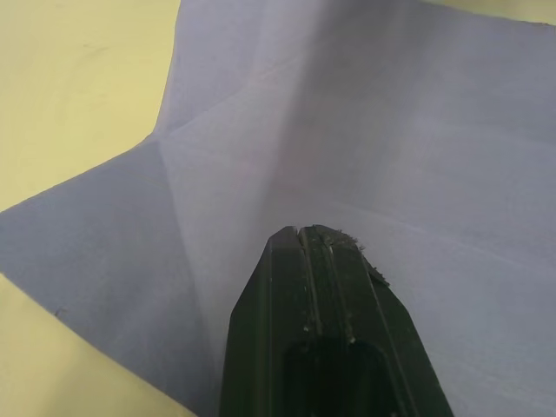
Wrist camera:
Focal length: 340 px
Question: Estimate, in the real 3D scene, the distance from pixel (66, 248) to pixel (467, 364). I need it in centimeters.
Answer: Around 10.4 cm.

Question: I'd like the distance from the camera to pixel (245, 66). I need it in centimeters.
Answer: Around 13.5 cm.

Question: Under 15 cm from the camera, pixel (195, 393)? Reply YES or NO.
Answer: YES.

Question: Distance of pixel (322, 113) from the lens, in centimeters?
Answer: Around 12.3 cm.

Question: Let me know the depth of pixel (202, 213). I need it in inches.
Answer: Around 4.2 in.

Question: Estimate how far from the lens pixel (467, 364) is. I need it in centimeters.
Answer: Around 7.9 cm.

